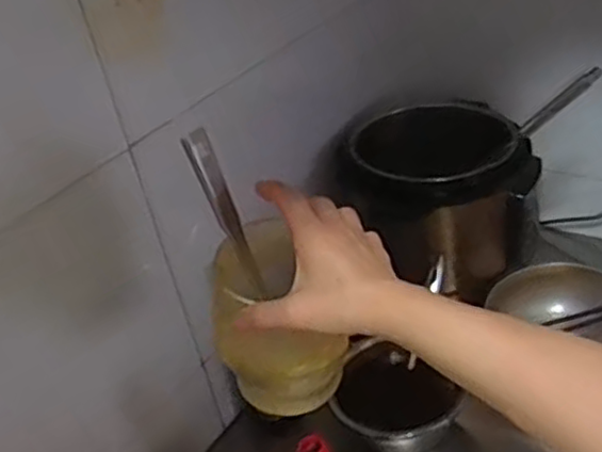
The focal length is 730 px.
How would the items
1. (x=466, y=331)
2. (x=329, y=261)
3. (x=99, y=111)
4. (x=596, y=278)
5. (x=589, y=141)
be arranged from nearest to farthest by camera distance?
(x=466, y=331)
(x=329, y=261)
(x=99, y=111)
(x=596, y=278)
(x=589, y=141)

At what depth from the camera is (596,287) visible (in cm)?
94.7

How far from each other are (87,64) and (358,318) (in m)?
0.375

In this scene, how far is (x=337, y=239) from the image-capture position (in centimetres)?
50.4

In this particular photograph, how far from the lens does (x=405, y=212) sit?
3.124ft

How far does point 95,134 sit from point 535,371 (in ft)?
1.562

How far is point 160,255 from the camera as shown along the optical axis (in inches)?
31.75

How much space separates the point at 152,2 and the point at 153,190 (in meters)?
0.183

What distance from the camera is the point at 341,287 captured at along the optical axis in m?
0.471

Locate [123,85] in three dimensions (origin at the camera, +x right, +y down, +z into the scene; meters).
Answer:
(-0.161, -0.130, 0.719)

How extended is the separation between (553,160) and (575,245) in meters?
0.153

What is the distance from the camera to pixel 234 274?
582 mm

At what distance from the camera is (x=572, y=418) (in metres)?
0.380

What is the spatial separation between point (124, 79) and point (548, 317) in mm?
637

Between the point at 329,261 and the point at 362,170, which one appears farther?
the point at 362,170

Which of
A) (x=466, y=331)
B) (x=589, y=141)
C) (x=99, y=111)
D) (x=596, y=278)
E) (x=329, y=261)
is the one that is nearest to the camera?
(x=466, y=331)

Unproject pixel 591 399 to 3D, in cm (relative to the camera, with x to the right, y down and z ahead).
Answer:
(15.9, 9.5, 37.7)

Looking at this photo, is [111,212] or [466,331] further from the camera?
[111,212]

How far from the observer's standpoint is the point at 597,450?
37.1cm

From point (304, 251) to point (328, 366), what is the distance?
13.5cm

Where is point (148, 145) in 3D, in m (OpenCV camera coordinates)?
(-0.146, -0.079, 0.757)

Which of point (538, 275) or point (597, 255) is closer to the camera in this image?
point (538, 275)

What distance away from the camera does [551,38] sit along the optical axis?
103.2 cm
